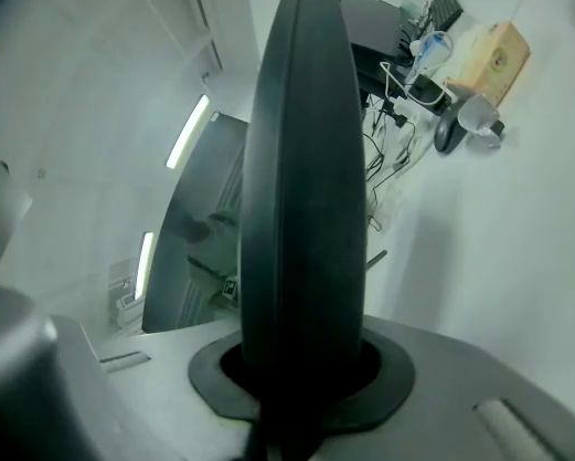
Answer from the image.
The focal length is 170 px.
Input: Range to the spot at (454,144)? (in meters)
Output: Its depth is about 0.164 m.
Input: What's farther from the viewpoint: the spot at (222,74) or the spot at (442,217)?
Output: The spot at (222,74) is more distant.
Input: Camera distance of the spot at (182,93)? (in meters)
Output: Approximately 2.087 m.
